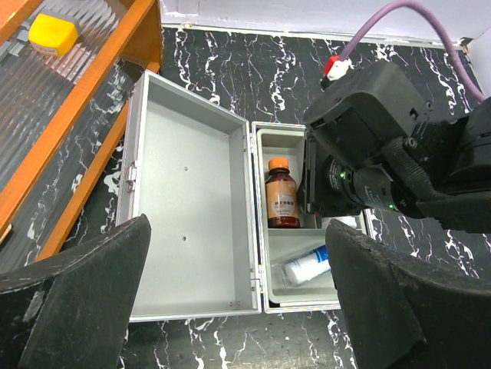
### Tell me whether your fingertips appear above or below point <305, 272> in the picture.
above

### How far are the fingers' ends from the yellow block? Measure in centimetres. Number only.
35.8

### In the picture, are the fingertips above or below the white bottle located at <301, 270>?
above

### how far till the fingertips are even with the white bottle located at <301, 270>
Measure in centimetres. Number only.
7.6

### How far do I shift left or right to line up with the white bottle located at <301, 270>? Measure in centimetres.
right: 7.6

